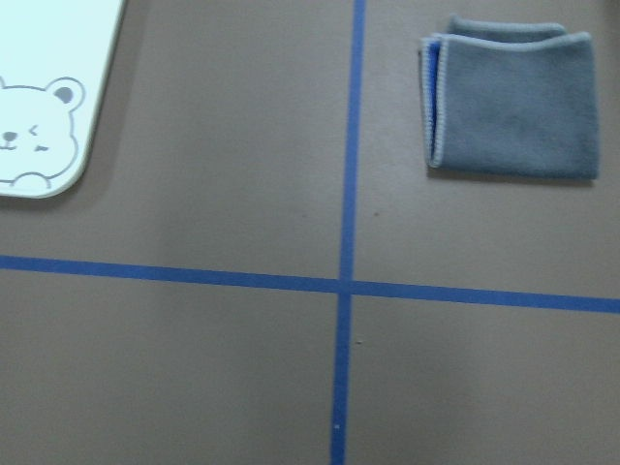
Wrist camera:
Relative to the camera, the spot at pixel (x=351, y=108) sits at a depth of 362 mm.
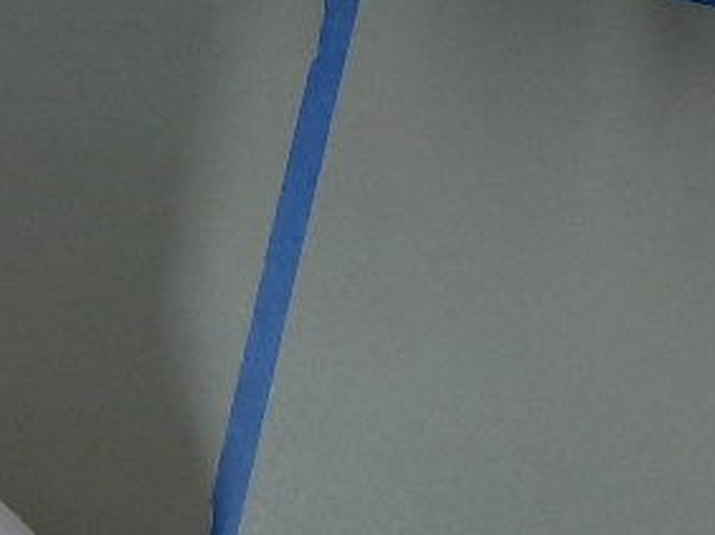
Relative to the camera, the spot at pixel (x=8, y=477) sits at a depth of 361 mm.
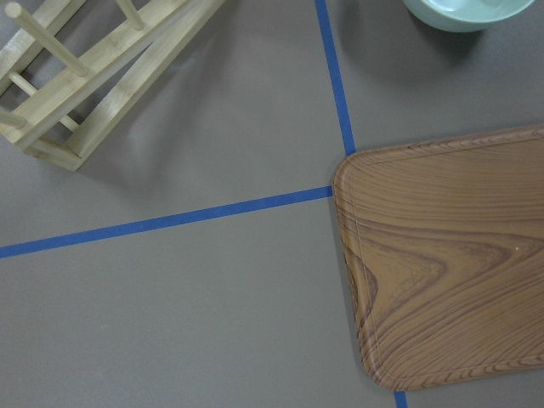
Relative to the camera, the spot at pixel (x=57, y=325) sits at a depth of 352 mm.
